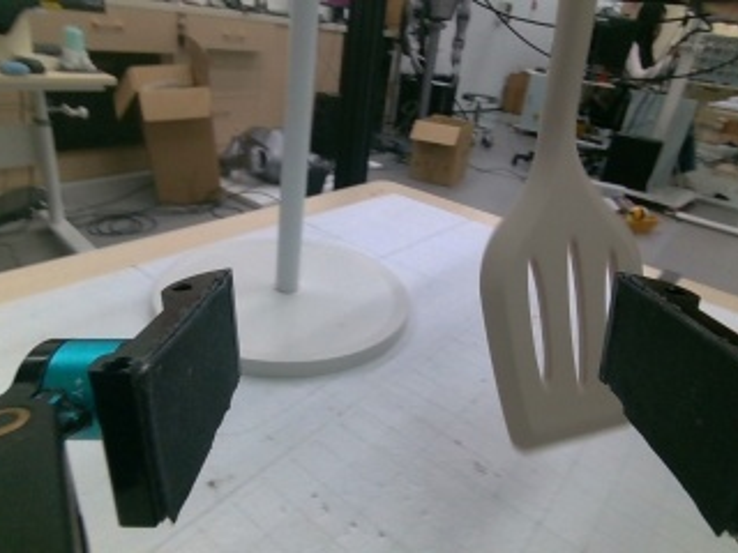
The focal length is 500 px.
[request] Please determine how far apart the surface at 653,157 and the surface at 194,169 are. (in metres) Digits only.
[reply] 2.74
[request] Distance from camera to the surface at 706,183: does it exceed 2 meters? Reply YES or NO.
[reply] YES
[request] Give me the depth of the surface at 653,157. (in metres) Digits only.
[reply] 3.13
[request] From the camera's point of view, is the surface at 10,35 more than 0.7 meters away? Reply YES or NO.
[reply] YES
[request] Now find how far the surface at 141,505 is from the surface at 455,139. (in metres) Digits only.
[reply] 3.03
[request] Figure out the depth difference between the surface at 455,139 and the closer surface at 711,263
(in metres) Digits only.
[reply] 0.47
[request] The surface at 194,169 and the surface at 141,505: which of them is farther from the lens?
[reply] surface at 194,169
